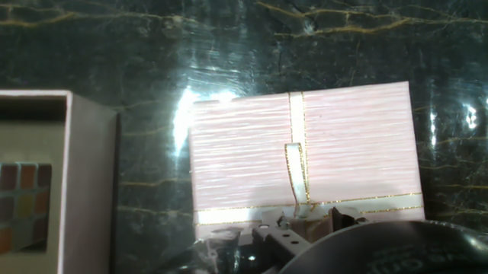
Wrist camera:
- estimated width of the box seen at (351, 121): 8 centimeters
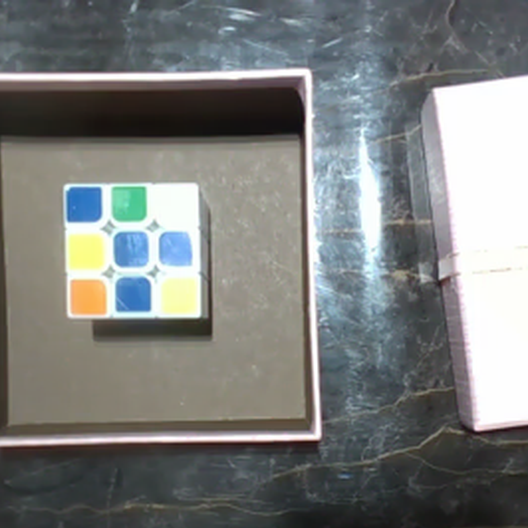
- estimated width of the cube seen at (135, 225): 6 centimeters
